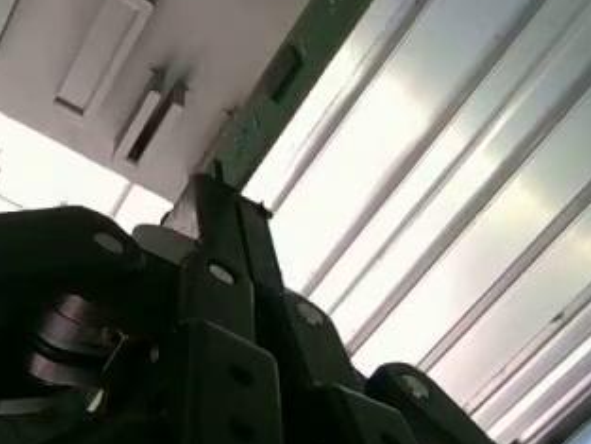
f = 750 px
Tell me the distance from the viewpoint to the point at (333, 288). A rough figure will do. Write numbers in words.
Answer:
Thirty-seven centimetres.
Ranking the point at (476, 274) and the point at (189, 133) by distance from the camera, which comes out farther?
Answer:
The point at (476, 274).
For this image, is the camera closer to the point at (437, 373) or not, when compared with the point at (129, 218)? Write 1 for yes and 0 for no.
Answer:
0
